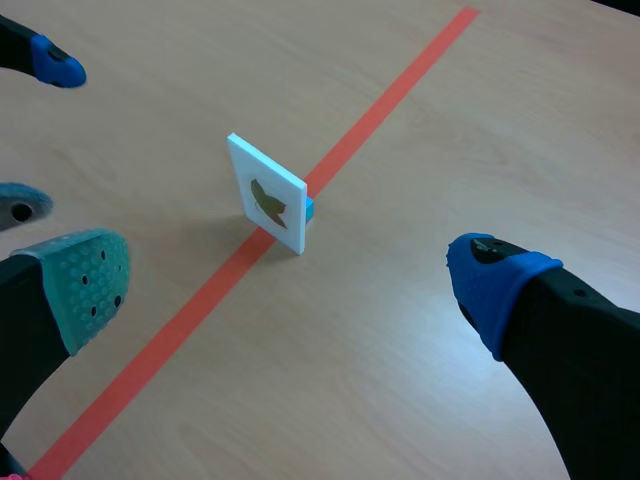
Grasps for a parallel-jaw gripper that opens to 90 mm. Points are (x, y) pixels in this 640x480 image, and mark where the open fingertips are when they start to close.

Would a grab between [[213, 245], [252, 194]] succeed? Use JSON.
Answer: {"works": false, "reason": "misses"}

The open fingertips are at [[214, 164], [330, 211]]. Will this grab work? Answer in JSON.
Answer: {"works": true}

